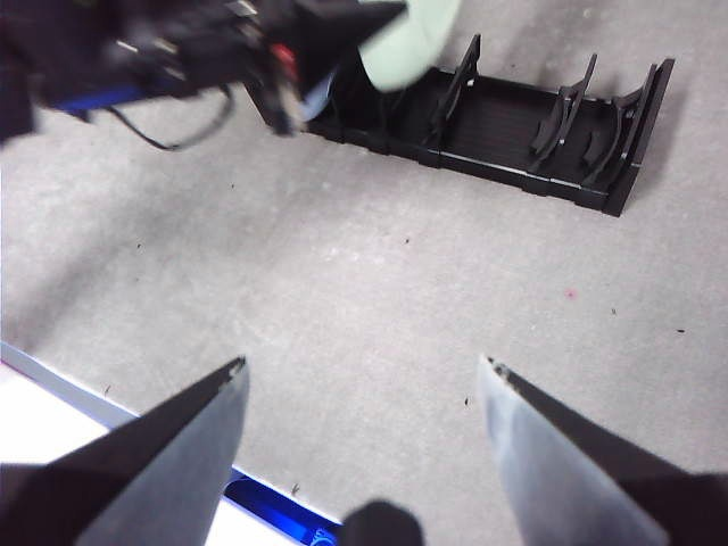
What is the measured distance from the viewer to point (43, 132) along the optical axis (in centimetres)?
67.8

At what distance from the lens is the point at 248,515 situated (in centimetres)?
43.4

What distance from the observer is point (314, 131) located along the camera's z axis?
22.95 inches

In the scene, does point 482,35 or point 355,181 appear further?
point 482,35

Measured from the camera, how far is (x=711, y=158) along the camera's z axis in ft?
1.58

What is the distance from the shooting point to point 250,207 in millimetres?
564

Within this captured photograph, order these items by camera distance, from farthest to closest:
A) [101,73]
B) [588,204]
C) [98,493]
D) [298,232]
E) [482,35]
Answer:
[482,35] > [298,232] > [588,204] > [101,73] > [98,493]

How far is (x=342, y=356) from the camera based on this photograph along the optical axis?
474mm

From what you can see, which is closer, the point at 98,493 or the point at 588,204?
the point at 98,493

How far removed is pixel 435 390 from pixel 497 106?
12.09 inches

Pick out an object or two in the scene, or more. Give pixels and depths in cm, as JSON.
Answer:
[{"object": "grey table", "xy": [375, 273], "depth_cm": 50.3}, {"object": "rack", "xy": [535, 121], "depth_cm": 52.9}]

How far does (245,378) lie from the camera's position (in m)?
0.13

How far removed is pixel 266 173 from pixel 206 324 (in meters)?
0.18

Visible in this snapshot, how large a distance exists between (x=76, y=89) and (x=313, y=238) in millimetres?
264

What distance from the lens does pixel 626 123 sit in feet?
1.58

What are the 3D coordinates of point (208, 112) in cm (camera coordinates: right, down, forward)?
(-20.3, -19.7, 63.5)

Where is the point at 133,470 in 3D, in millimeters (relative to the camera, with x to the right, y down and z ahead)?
(-36, 30, 77)

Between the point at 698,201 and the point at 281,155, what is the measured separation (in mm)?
423
